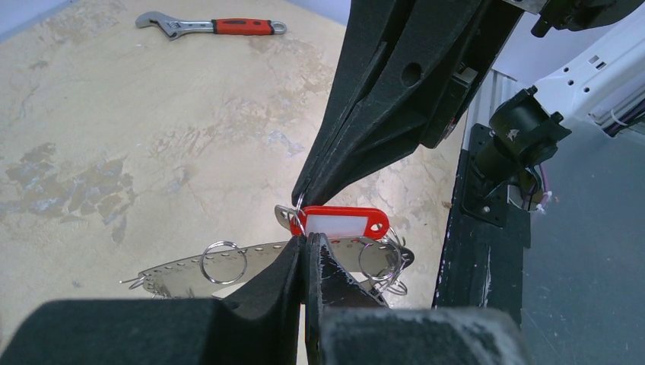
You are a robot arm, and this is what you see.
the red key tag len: 43 millimeters
